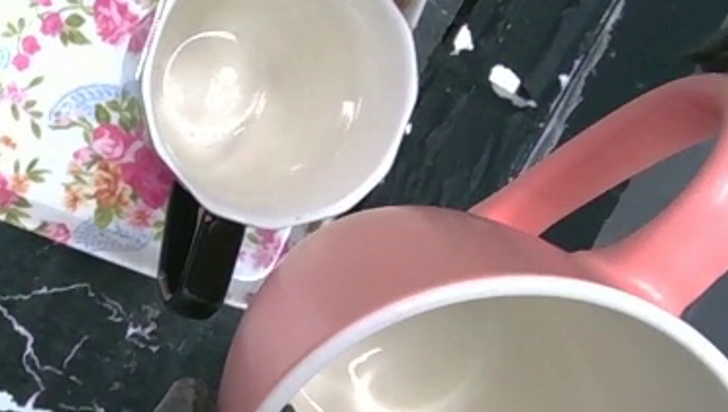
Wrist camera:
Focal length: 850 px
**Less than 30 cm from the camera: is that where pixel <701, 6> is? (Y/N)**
N

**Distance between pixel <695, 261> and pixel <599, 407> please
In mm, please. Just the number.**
44

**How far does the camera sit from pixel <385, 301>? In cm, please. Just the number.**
11.0

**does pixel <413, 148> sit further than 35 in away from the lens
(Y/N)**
N

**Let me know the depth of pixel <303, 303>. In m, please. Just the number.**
0.128

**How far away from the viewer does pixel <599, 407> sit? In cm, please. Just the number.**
16.0

